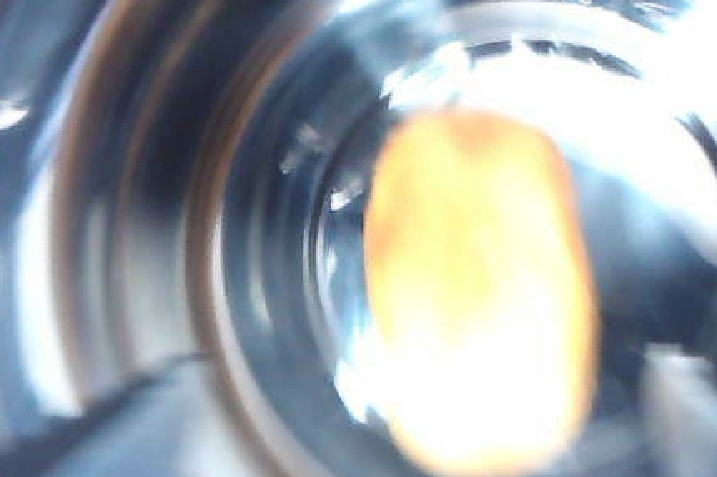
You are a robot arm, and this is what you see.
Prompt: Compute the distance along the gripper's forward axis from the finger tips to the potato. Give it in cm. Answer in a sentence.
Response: The forward offset of the potato from the gripper's fingertips along the gripper's pointing direction is 3.3 cm.

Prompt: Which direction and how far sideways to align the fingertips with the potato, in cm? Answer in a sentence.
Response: In the left-right direction, the potato is displaced from the claw by 0.8 cm to the right.

